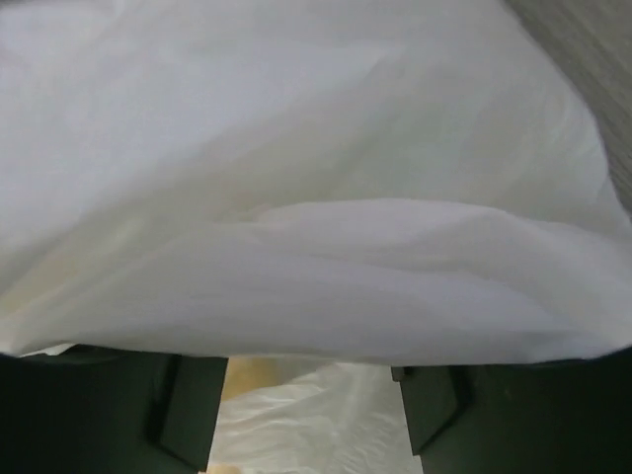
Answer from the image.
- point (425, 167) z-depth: 20.0 centimetres
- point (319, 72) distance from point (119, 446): 17.4 centimetres
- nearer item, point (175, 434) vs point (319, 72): Point (175, 434)
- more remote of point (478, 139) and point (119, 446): Point (478, 139)
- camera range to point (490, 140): 19.6 centimetres
